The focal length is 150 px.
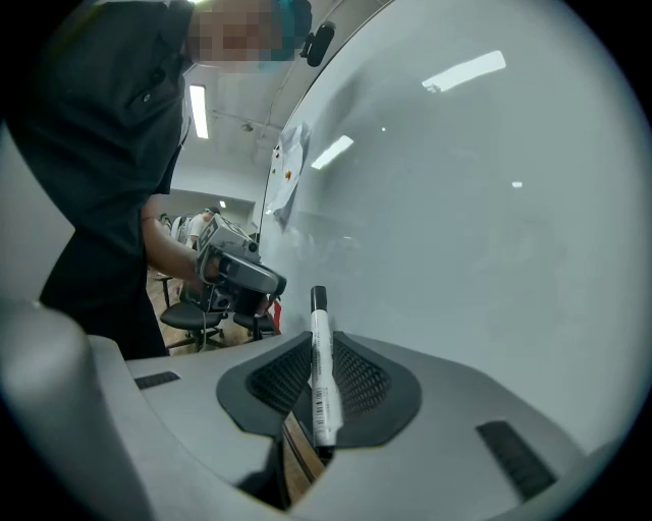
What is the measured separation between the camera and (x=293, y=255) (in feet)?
1.10

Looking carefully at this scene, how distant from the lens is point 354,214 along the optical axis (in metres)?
0.18

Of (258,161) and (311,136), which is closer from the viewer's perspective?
(311,136)

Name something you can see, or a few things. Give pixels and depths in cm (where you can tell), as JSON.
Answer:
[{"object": "board", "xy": [479, 205]}, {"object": "marker", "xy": [321, 367], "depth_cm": 9.9}]

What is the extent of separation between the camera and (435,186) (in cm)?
9.7

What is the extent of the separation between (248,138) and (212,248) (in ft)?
10.82

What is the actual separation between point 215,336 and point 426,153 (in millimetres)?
2000

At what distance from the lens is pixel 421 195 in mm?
108

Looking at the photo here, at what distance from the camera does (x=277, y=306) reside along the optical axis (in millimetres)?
424

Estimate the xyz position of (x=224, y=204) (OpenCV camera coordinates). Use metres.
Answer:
(-2.644, -1.442, 3.429)

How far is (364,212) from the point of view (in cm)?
16.4

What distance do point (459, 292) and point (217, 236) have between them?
11.43 inches

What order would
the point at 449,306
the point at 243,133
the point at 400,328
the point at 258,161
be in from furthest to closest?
the point at 258,161, the point at 243,133, the point at 400,328, the point at 449,306

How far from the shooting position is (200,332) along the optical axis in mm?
1104

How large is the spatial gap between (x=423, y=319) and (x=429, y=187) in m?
0.10

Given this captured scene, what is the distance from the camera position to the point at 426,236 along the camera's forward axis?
10.5cm

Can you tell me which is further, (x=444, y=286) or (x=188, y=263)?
(x=188, y=263)

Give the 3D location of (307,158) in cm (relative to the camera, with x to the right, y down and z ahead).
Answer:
(-4.6, -23.4, 31.7)
